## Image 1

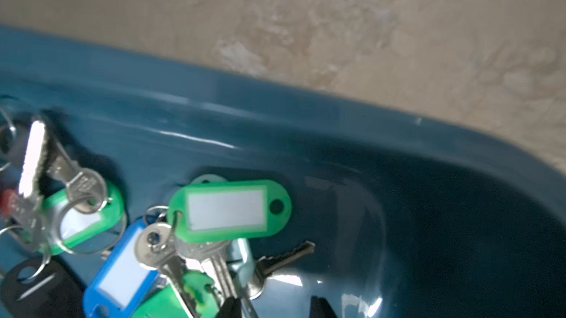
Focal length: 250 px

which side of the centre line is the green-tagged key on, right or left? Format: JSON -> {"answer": "left"}
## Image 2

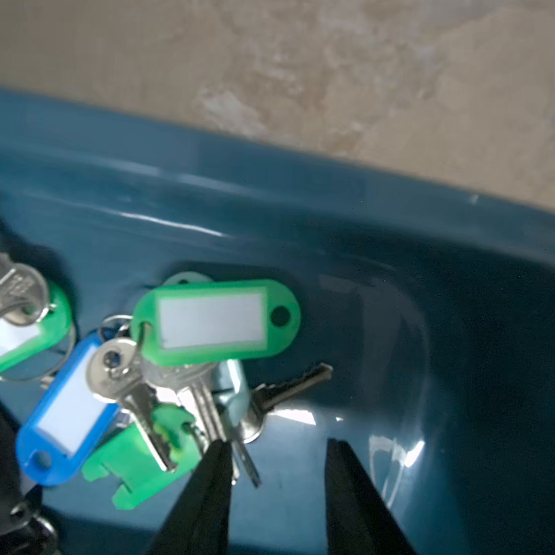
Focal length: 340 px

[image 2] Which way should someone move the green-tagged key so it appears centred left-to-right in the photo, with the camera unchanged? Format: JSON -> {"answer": "right"}
